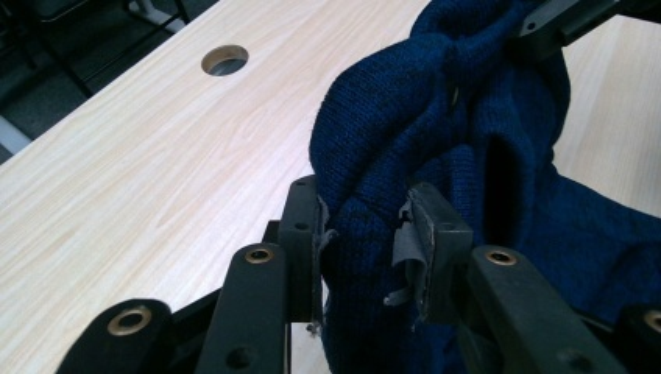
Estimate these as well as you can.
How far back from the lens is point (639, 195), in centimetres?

24.2 cm

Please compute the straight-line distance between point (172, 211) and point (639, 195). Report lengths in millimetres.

346 mm

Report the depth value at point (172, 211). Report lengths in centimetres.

26.1 cm

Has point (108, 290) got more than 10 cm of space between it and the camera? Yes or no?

yes

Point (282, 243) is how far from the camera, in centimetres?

7.7 cm

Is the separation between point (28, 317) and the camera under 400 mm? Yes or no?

yes

